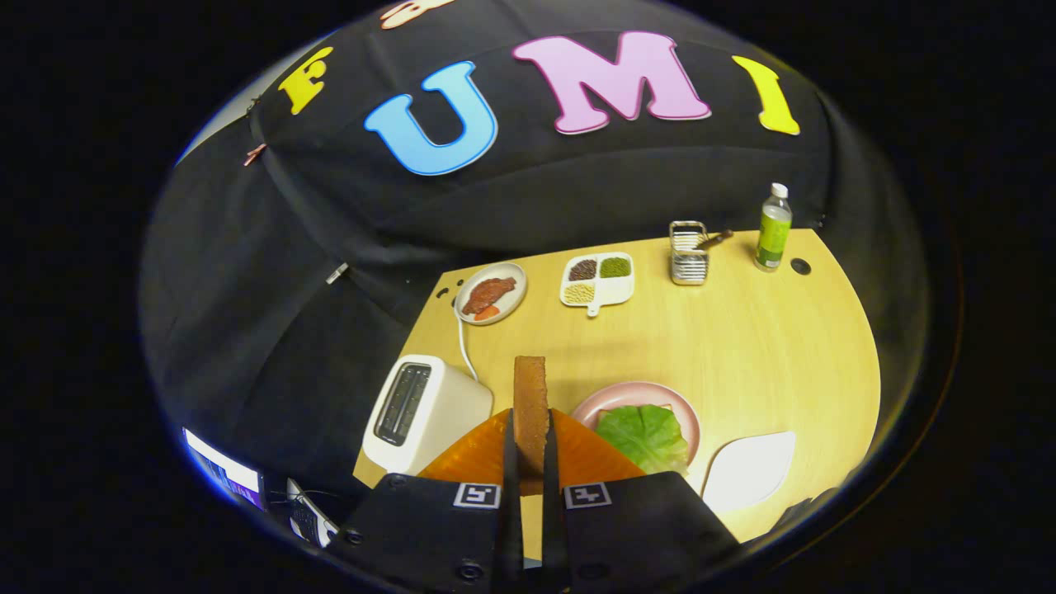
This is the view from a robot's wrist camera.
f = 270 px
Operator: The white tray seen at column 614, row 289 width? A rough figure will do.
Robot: It's about 0.16 m across.
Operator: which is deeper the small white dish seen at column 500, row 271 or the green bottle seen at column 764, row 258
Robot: It would be the small white dish.
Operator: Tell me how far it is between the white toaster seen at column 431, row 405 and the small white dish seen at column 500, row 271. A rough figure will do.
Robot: 0.51 m or so.
